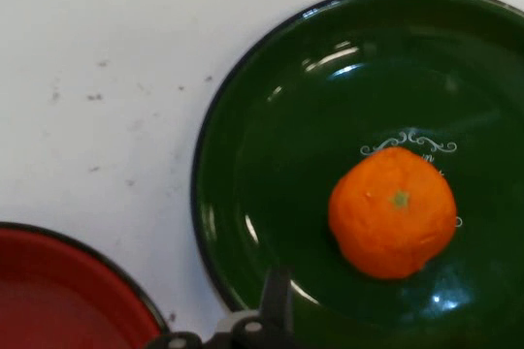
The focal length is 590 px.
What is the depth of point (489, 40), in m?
0.35
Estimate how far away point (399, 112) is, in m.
0.35
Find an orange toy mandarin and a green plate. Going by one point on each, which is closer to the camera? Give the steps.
Orange toy mandarin: at (391, 210), depth ≈ 27.9 cm
Green plate: at (447, 75), depth ≈ 35.1 cm
Comparison: 27.9 < 35.1
Closer: orange toy mandarin
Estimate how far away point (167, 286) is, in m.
0.33
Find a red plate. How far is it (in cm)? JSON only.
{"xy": [79, 322], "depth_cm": 30.9}
